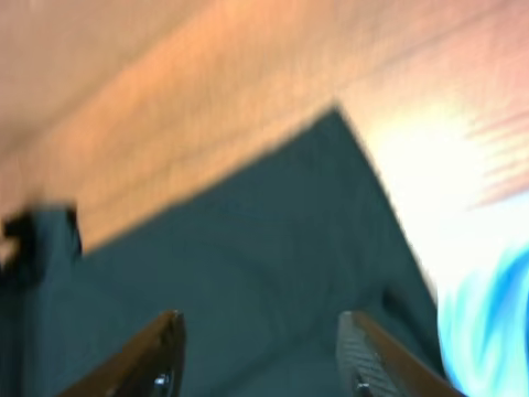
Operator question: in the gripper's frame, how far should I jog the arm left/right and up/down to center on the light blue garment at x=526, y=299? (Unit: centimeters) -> 17 centimeters to the right, then 8 centimeters down.
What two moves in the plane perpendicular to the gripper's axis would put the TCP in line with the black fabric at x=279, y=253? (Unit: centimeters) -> 2 centimeters to the right, then 11 centimeters down.
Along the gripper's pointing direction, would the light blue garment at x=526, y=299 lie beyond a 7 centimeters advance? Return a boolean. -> True
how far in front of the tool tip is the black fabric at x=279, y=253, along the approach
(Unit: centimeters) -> 21 centimeters.
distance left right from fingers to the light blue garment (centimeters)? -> 17 centimeters to the right.
